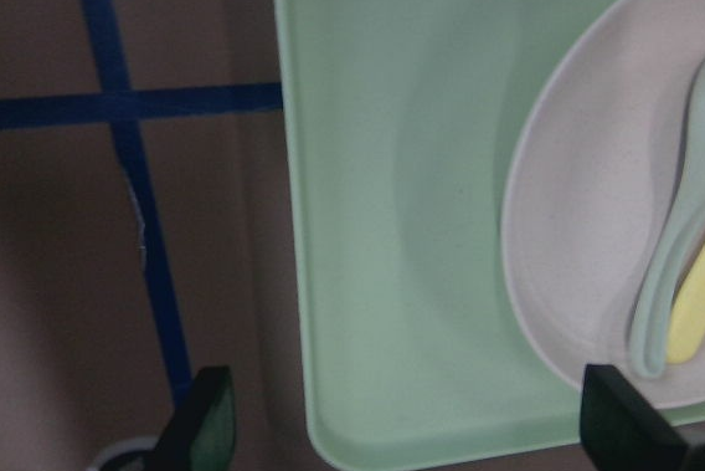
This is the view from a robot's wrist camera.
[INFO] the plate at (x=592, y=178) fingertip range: 5.5 inches
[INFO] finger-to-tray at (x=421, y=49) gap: 4.6 inches
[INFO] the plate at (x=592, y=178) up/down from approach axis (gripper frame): up 1.8 inches
